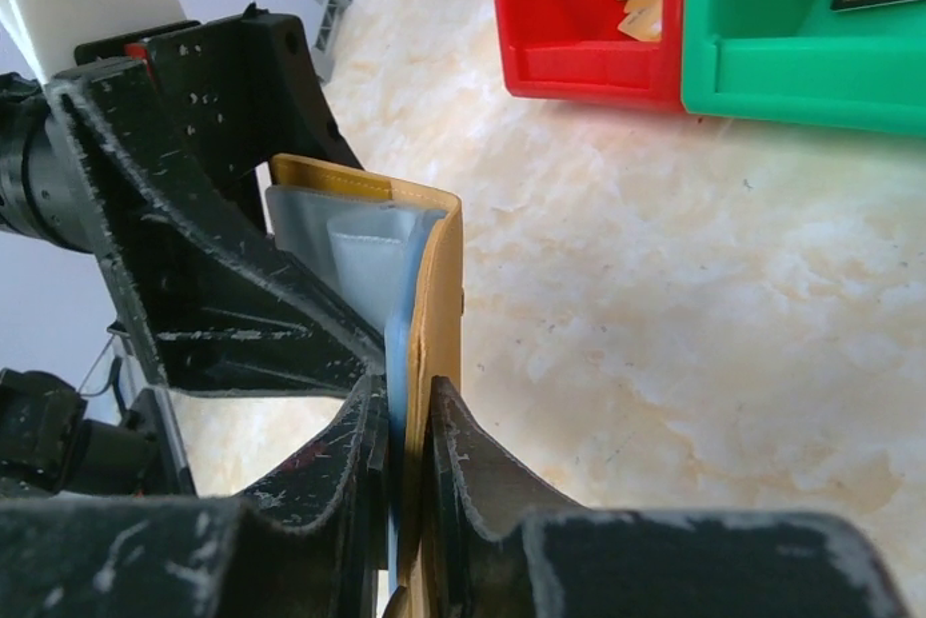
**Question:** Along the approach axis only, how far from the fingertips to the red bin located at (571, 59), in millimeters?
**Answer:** Around 206 millimetres to go.

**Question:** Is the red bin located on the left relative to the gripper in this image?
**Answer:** nope

